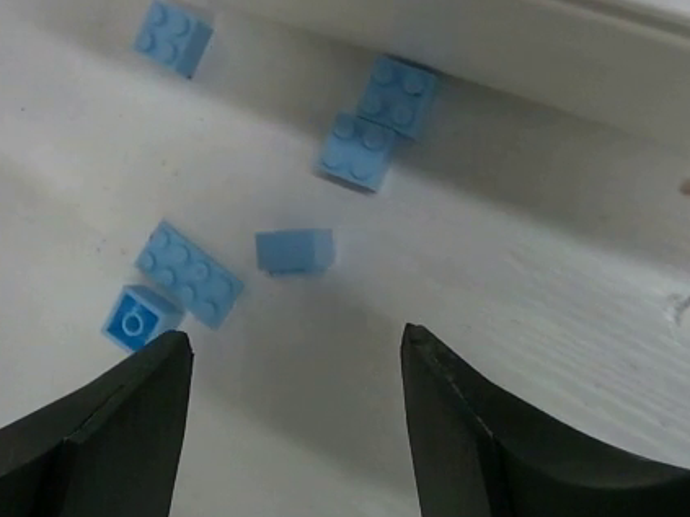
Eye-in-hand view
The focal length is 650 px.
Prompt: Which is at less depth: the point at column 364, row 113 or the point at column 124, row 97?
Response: the point at column 364, row 113

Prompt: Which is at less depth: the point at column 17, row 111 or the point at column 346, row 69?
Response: the point at column 346, row 69

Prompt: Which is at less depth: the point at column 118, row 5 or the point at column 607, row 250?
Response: the point at column 607, row 250

